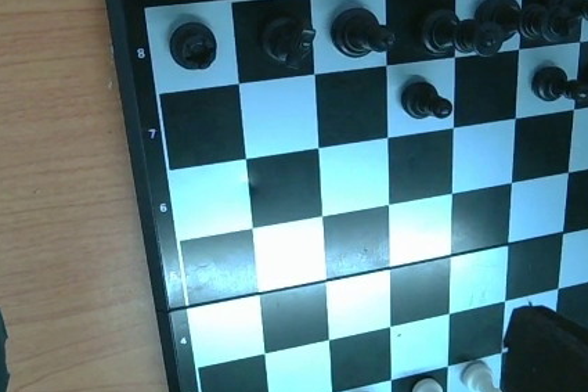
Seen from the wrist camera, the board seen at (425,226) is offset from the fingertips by 8 cm right.
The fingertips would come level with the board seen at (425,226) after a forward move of 14 cm.
